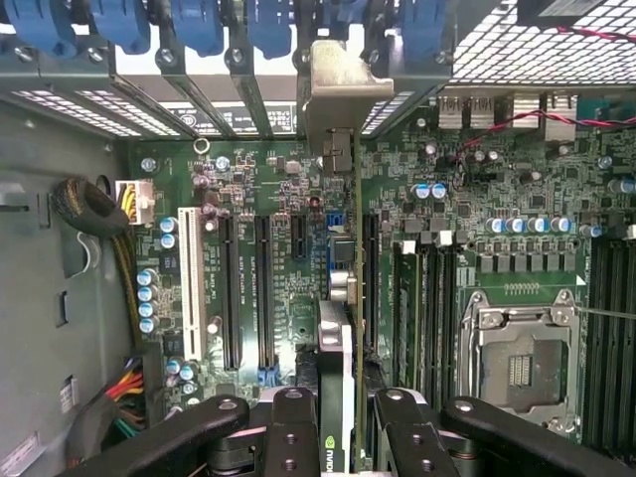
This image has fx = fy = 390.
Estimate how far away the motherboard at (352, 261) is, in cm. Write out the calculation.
Physical size ≈ 27.8 cm
Edge pixels: (137, 244), (594, 280)
Size in the image = √((594 − 137)² + (280 − 244)²) = 458 px
Depth = focal length × physical size ÷ size in the image = 390 × 27.8 ÷ 458 = 23.7 cm
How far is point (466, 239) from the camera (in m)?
0.235
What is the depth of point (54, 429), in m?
0.161
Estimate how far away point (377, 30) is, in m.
0.114
